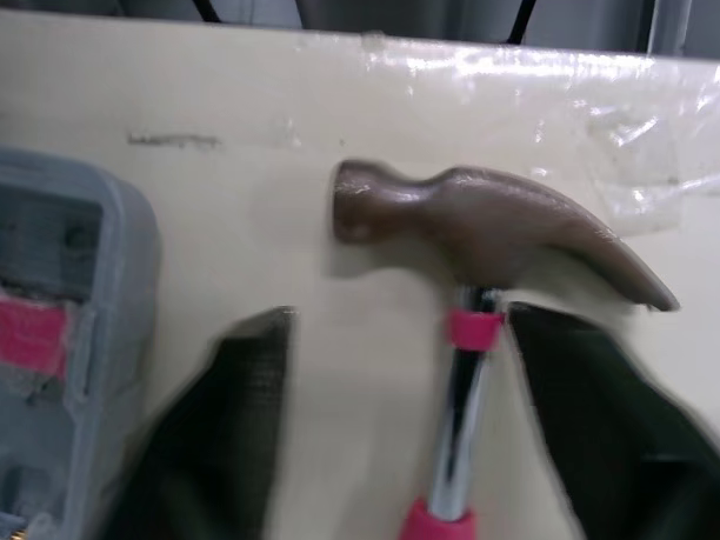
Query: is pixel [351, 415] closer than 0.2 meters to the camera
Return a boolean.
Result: True
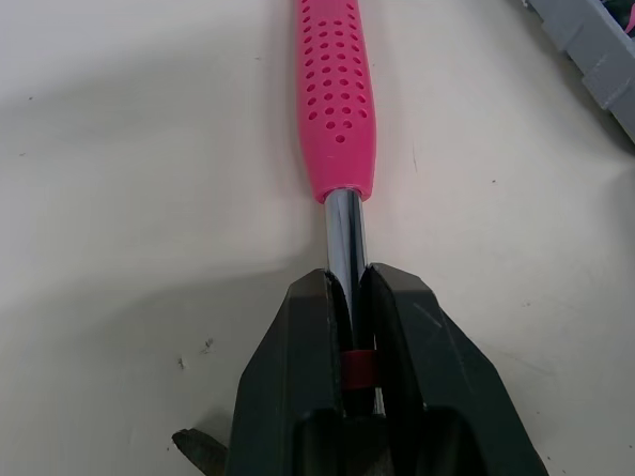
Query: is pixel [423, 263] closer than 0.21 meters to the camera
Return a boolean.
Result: True
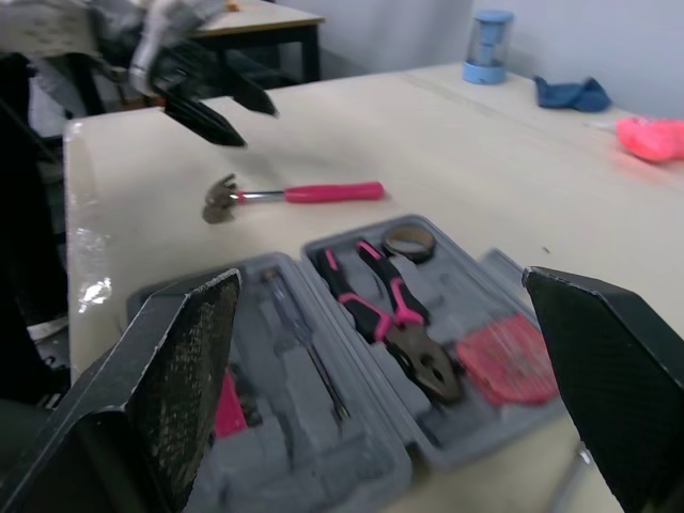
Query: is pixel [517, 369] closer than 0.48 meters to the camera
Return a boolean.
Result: True
